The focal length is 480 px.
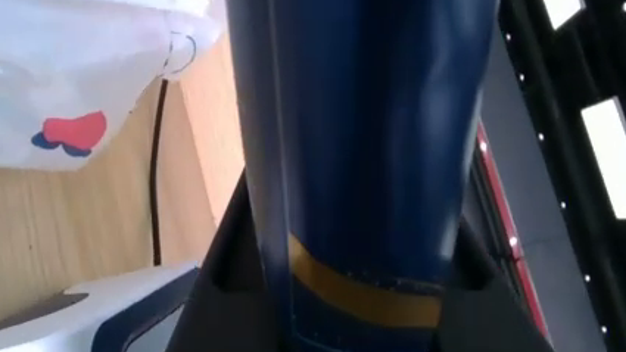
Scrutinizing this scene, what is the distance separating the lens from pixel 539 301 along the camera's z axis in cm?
212.0

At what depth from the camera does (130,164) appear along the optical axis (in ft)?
1.118

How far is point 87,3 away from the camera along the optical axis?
0.615 ft

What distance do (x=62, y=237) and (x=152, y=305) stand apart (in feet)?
0.311

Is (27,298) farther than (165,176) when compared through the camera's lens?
No

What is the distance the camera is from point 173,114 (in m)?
0.475

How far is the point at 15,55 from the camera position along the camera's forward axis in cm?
15.2

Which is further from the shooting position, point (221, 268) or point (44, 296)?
point (44, 296)

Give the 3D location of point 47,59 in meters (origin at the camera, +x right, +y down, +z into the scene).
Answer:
(-0.092, -0.040, 0.162)

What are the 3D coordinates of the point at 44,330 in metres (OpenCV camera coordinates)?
(-0.077, 0.045, 0.136)

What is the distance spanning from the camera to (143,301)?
0.544ft

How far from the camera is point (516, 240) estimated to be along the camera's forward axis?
6.865 feet

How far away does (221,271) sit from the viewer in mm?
83

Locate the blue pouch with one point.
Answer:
(352, 108)

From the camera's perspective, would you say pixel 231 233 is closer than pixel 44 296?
Yes

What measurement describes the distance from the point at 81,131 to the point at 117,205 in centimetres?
12.1

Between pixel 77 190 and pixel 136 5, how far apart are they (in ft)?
0.366
